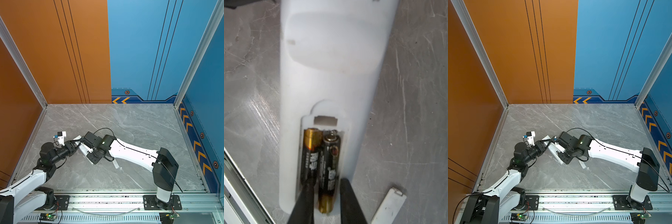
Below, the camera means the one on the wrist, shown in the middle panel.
(1) Which vertical adjustment, up or down in the camera picture, aims the jaws straight at the small white battery cover at (389, 209)?
Solution: down
(2) What's the forward offset of the small white battery cover at (389, 209) from the fingertips along the tool axis?
Solution: ~2.6 in
(3) In the wrist-mounted camera's picture, how far above or below the tool's aim does the white remote control at (336, 46) appear?
Solution: 3.0 in up
(4) Can you see if the small white battery cover at (389, 209) is left of the fingertips? Answer yes or no.
Solution: no
